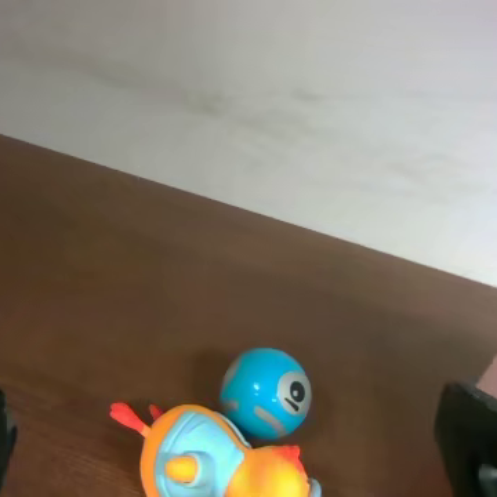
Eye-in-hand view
Which way in the image should the orange-and-blue duck toy be dragged so it ends up nearer the eye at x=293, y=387, right or left?
(1) right
(2) left
Answer: 1
Setting something down next to the eye but not between the orange-and-blue duck toy and the eye, which side of the eye should it go, right or left?
(1) left
(2) right
Answer: 2
In top-left-origin pixel coordinates, would checking whether the y of the orange-and-blue duck toy exceeds the y of the eye return true?
(1) no
(2) yes
Answer: 2
